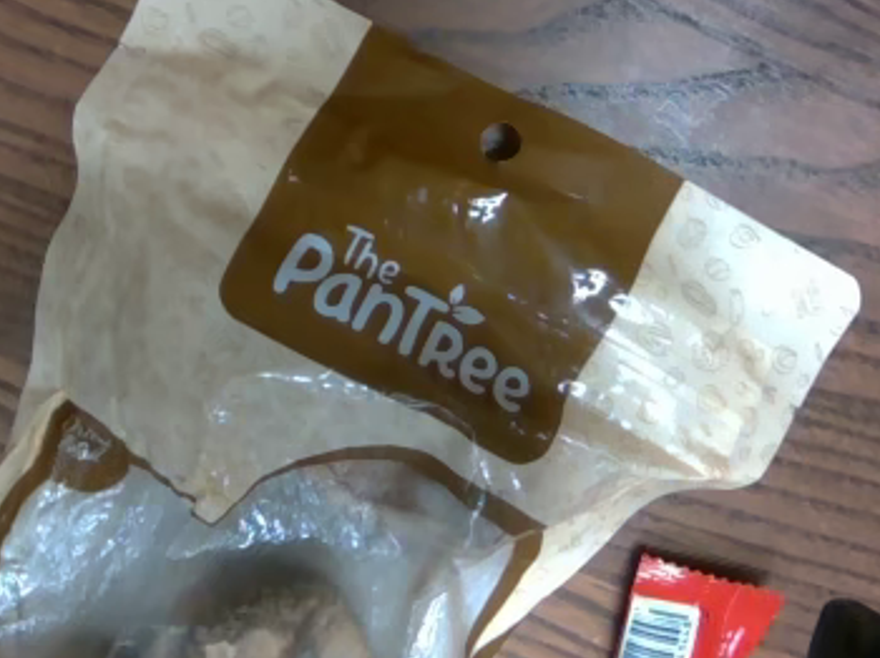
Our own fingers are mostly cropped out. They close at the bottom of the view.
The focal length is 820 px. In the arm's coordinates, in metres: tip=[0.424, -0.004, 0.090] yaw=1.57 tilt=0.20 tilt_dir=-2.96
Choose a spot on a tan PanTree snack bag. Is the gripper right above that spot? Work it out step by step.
Tan PanTree snack bag: pixel (421, 332)
Where the gripper would land: (376, 441)
Gap right in the picture ≈ 0.008 m
Gap up in the picture ≈ 0.021 m
Picture right, in the arm's axes = (cos(yaw), sin(yaw)) = (cos(1.57), sin(1.57)) = (0.001, 1.000)
Picture up, in the arm's axes = (-sin(yaw), cos(yaw)) = (-1.000, 0.001)
Move = gap right * picture right + gap up * picture up = 0.008 * (0.001, 1.000) + 0.021 * (-1.000, 0.001) = (-0.021, 0.008) m
Goal = tip + move = (0.424, -0.004) + (-0.021, 0.008) = (0.403, 0.004) m
Length of the move = sqrt((-0.021)^2 + 0.008^2) = 0.022 m
Lined up (within 0.02 m)? 0.022 >= 0.02, so no
